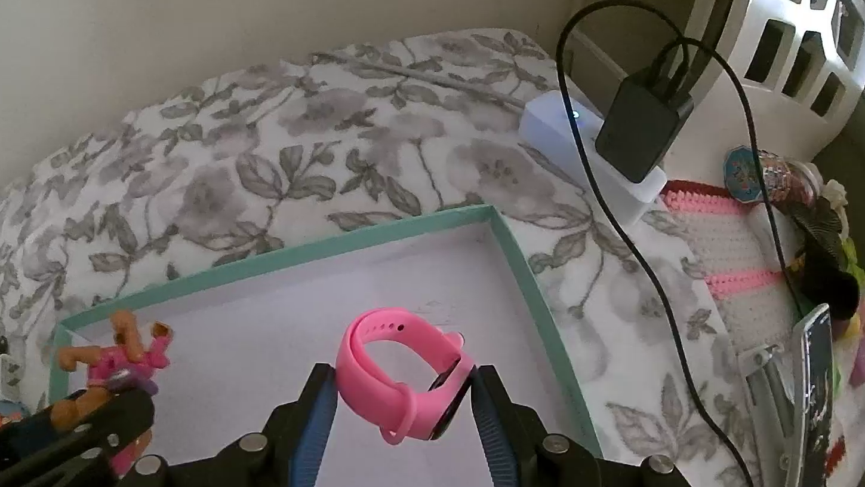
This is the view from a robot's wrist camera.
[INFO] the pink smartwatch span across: 0.04 meters.
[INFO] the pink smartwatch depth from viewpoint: 0.10 meters.
